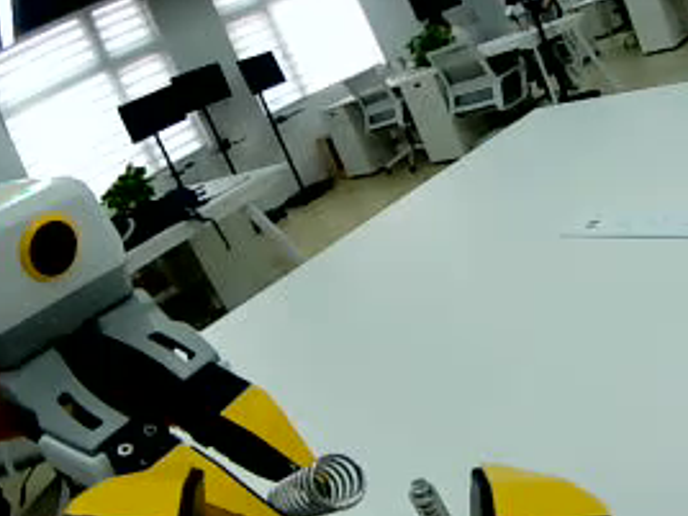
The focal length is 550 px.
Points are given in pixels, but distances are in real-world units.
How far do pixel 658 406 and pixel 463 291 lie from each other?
1.005ft

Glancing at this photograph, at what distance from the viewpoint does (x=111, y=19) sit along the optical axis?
4.218 metres

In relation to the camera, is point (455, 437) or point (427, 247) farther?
point (427, 247)

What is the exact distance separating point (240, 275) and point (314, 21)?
327.0 cm

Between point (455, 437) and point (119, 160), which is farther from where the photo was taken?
point (119, 160)

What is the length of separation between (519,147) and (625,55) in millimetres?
5213

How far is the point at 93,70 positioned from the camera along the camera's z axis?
4183 millimetres

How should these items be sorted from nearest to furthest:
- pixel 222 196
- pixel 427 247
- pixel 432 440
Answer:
pixel 432 440 → pixel 427 247 → pixel 222 196

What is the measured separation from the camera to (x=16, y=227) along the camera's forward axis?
0.593 feet

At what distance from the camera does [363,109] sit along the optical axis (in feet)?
15.319

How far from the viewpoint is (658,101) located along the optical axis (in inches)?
35.38

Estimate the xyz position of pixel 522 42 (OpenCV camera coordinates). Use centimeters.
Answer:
(125.3, -148.7, 342.1)

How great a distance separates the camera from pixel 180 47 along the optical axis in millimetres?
4542

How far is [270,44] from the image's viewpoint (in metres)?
4.957

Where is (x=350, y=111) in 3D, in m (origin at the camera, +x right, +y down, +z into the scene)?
(0.059, -1.318, 4.767)

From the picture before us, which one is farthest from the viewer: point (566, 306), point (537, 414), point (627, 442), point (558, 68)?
point (558, 68)

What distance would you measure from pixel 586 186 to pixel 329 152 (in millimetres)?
4674

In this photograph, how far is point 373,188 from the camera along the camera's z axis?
4.475m

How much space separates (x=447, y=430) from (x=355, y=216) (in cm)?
357.2

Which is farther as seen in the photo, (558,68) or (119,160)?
(119,160)

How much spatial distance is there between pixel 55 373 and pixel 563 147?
90.5 cm

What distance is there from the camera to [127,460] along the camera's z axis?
0.169m

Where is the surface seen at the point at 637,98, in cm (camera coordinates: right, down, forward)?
(61.3, -32.1, 97.2)
